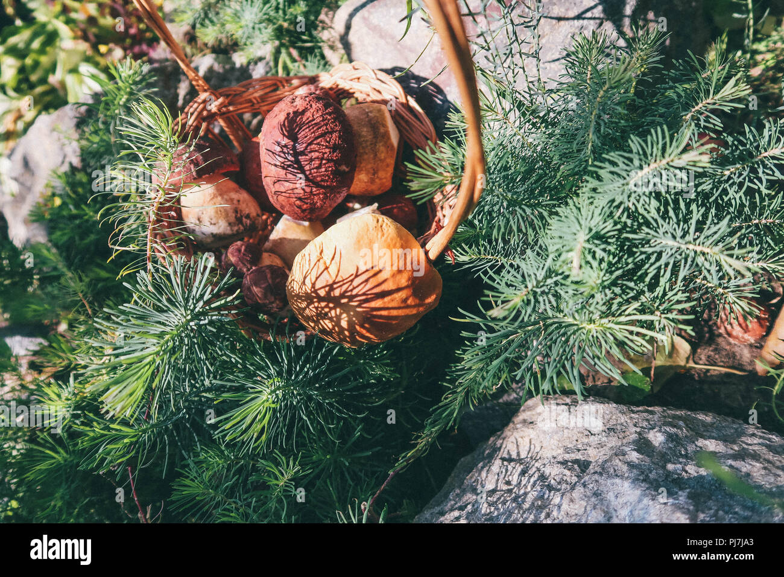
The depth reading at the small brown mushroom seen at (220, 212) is 0.377 m.
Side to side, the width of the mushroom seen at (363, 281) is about 0.089 m.
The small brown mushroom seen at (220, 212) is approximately 0.066 m in width.
